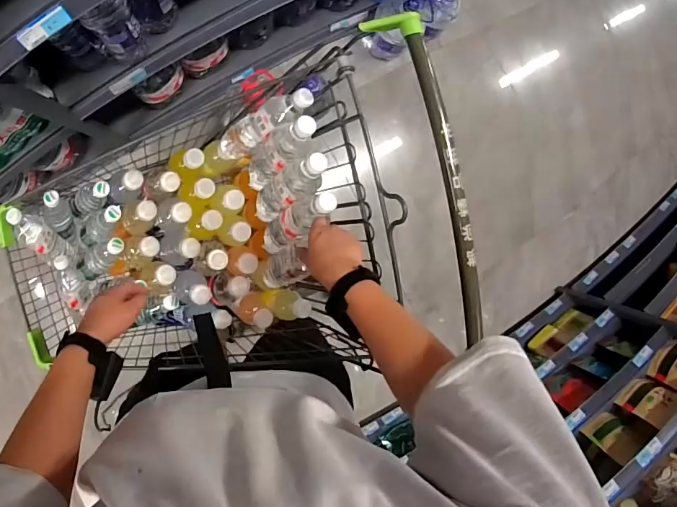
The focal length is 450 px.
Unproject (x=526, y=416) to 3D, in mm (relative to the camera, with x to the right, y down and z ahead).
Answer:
(159, 126, 321)

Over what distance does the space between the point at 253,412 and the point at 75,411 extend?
207mm

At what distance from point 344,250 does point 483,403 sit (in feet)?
1.089

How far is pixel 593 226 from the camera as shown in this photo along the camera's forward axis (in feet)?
6.358

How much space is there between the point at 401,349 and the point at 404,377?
0.031 meters

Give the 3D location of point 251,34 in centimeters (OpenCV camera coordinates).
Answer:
(-24.3, -69.7, 126.7)

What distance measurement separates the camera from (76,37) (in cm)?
64.6

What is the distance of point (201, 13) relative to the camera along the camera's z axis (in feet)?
2.746

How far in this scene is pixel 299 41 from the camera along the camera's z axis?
1.361m

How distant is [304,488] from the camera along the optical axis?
0.872ft

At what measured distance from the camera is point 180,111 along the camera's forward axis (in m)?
1.300

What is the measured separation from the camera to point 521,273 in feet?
5.902

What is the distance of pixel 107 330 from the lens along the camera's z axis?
0.507m

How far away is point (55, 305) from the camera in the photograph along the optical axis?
850 millimetres

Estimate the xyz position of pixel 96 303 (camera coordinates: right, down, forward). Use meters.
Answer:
(-0.324, 0.068, 0.535)
